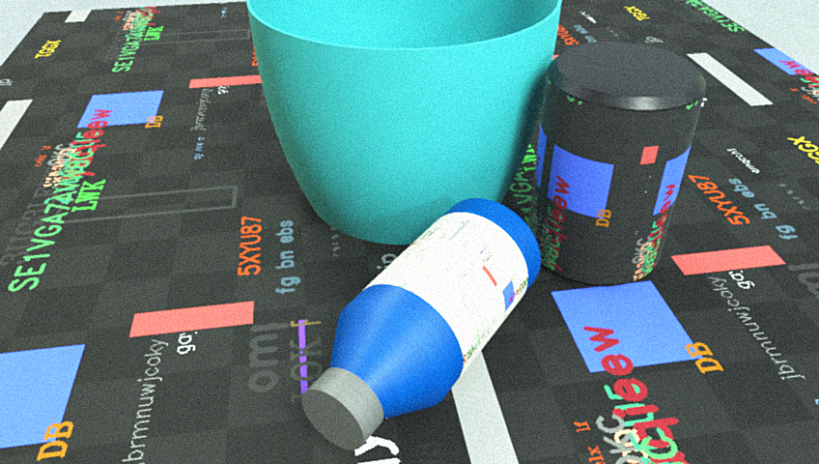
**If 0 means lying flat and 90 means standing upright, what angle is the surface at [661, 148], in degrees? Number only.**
90

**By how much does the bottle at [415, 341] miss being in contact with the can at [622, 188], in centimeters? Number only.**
2.7

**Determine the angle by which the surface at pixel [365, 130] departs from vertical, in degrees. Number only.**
5

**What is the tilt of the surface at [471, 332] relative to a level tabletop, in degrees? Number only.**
70

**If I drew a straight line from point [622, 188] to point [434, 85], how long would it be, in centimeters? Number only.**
10.1

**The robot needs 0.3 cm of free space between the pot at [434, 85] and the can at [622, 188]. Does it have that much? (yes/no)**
Yes

